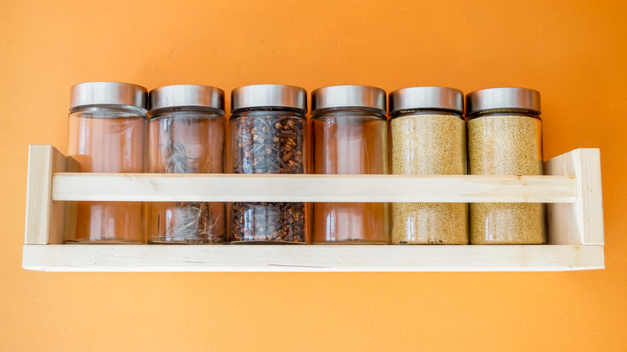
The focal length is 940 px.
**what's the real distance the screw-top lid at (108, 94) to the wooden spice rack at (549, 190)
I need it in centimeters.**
29.2

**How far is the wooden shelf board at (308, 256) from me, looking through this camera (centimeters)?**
58.9

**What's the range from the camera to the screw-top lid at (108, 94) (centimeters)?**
61.9

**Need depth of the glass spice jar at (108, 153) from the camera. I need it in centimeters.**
62.5

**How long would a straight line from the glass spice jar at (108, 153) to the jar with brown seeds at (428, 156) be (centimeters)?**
21.2

